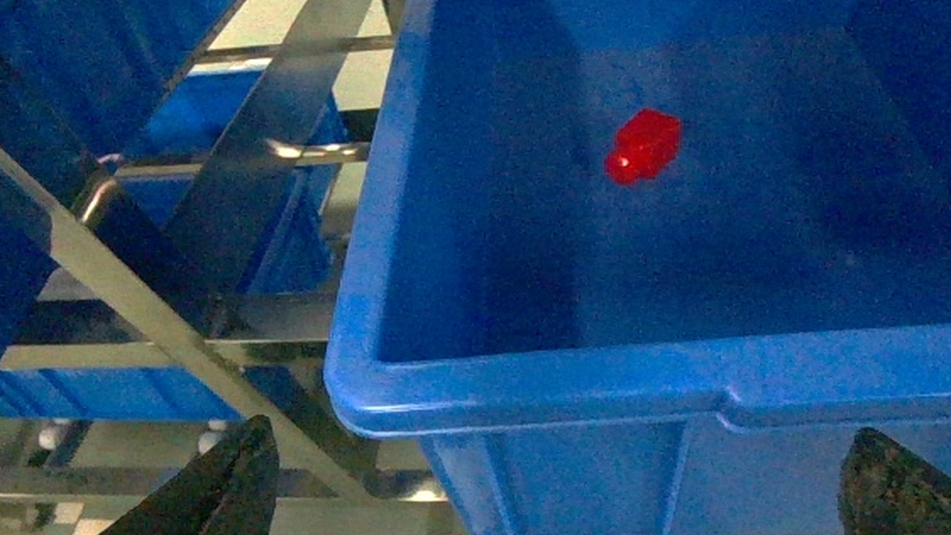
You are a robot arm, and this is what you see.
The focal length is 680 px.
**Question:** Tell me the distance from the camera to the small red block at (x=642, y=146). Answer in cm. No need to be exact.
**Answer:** 49 cm

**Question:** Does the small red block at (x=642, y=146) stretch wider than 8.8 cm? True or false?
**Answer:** false

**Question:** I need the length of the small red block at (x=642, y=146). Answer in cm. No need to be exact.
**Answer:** 7 cm

